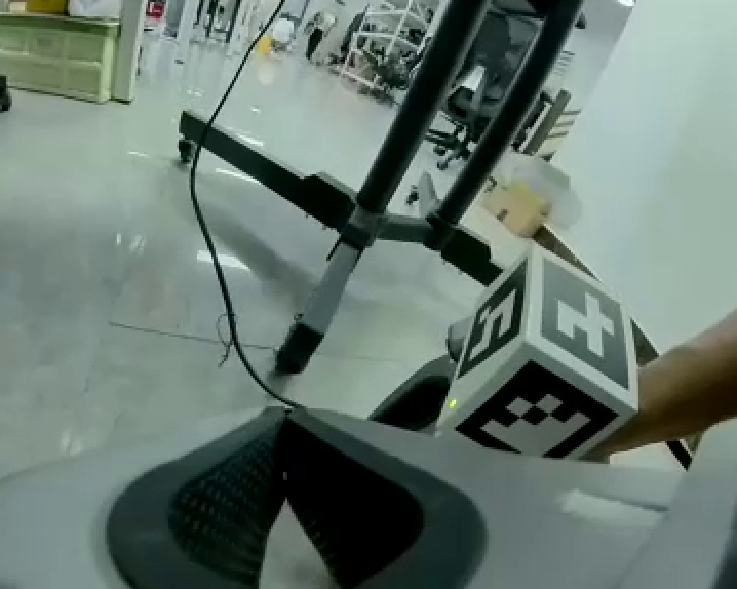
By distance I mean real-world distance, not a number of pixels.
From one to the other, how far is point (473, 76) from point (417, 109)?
67.29 inches

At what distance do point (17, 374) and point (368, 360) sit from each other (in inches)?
15.96

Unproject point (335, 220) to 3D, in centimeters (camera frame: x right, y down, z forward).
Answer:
(-5.0, -11.8, 48.7)

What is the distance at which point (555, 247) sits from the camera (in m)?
1.525

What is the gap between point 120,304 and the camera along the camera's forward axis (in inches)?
10.78

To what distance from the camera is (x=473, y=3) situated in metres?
0.294

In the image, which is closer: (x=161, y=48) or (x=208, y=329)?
(x=208, y=329)

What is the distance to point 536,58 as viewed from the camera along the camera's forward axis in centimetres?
41.8

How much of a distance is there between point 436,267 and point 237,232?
46.6 centimetres

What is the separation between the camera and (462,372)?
16.2 centimetres

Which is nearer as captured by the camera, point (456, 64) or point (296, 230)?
point (456, 64)

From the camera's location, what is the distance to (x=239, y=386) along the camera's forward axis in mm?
300

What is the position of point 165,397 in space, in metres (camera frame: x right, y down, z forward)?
(-0.185, 0.104, 0.246)

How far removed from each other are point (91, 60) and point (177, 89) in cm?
49.0

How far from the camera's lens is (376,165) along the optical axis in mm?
431

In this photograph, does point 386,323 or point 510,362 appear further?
point 386,323

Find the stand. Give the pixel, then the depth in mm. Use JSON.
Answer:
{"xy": [440, 89], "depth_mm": 362}

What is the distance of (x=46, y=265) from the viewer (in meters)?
0.238

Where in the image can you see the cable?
(194,198)
